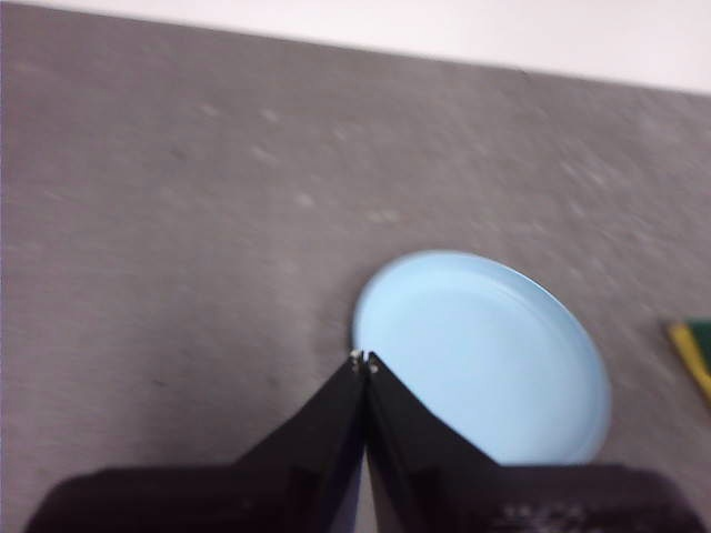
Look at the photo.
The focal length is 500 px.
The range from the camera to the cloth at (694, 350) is 45 centimeters.
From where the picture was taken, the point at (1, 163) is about 43 centimeters away.
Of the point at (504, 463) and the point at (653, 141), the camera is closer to the point at (504, 463).
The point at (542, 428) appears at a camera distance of 38 centimeters.
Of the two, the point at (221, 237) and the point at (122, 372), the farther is the point at (221, 237).
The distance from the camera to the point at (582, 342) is 44 centimeters.
